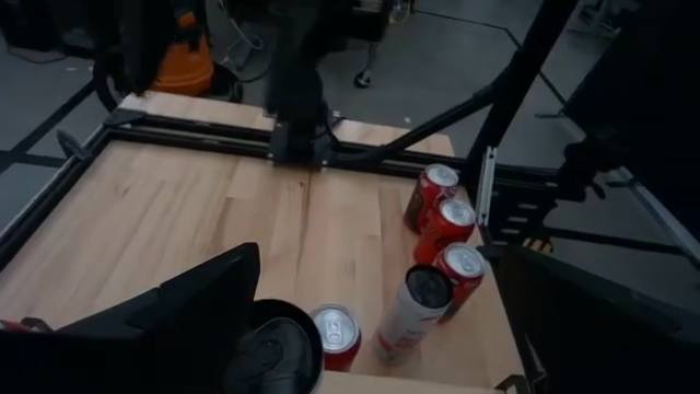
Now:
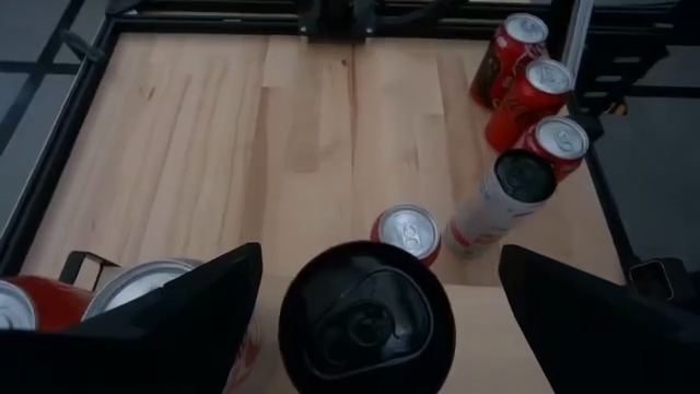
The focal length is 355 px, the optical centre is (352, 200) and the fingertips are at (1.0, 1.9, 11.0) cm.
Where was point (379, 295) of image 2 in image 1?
[277, 335]
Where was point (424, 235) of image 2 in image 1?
[346, 332]
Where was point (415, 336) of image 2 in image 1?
[295, 363]
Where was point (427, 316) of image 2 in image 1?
[306, 352]
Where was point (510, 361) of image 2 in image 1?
out of view
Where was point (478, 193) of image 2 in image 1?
[396, 300]
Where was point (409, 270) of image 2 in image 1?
[300, 322]
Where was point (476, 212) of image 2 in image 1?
[395, 318]
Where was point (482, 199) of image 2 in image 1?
[399, 305]
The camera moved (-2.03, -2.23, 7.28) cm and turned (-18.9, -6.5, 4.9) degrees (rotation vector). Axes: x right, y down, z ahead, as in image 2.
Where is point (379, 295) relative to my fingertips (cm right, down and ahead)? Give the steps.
Same point in image 1: (277, 335)
Lens distortion: small
Corrected for the turn = (277, 335) rotated by (18.9, 6.5, -4.9) degrees = (328, 215)
Shift in y = 215 - 295 = -80 px
Pixels from centre = 215 - 200 = 15 px
Depth = (focal length * move down - pixels from centre * move ahead) / shift = (355 * (-2.23) - 15 * 7.28) / (-80) = (-791.65 - 109.2) / (-80) = -900.85 / (-80) = 11.3 cm
Right of the camera = (x - centre x) * depth / focal length = (379 - 352) * 11.3 / 355 = 0.9 cm
Down from the camera = (y - centre y) * depth / focal length = (295 - 200) * 11.3 / 355 = 3.0 cm
From the fingertips = (right, down, depth) - fingertips = (0.9, 3.0, 11.3) - (1.0, 1.9, 11.0) = (-0.1, 1.1, 0.3) cm
Between the fingers? maybe
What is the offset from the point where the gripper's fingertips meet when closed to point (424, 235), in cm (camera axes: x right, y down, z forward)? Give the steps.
Same point in image 1: (346, 332)
Lens distortion: small
Corrected for the turn = (346, 332) rotated by (18.9, 6.5, -4.9) degrees = (392, 208)
Shift in x = 392 - 424 = -32 px
Pixels from centre = 392 - 352 = 40 px
Depth = (focal length * move right - pixels from centre * move ahead) / shift = (355 * (-2.03) - 40 * 7.28) / (-32) = (-720.65 - 291.2) / (-32) = -1011.85 / (-32) = 31.6 cm
Right of the camera = (x - centre x) * depth / focal length = (424 - 352) * 31.6 / 355 = 6.4 cm
Down from the camera = (y - centre y) * depth / focal length = (235 - 200) * 31.6 / 355 = 3.1 cm
From the fingertips = (right, down, depth) - fingertips = (6.4, 3.1, 31.6) - (1.0, 1.9, 11.0) = (5.4, 1.2, 20.6) cm
Between the fingers? no
